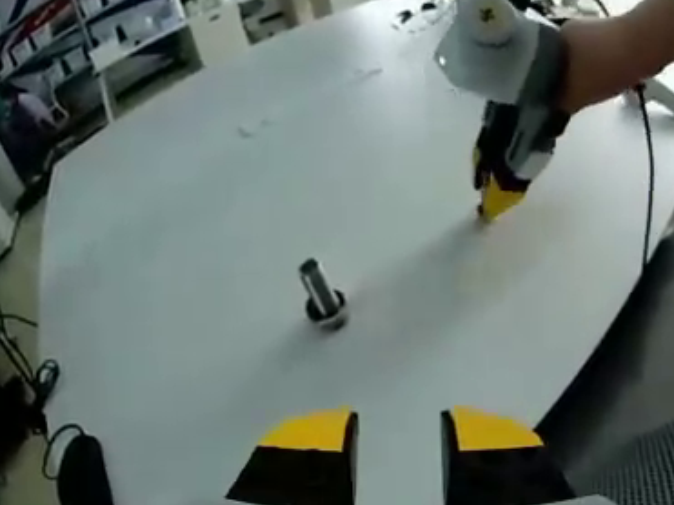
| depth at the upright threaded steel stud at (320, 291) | 305 millimetres |
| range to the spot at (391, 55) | 738 millimetres |
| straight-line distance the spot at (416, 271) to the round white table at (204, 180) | 367 millimetres |
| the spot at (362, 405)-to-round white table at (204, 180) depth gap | 277 millimetres |
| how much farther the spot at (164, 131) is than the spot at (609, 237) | 436 millimetres |
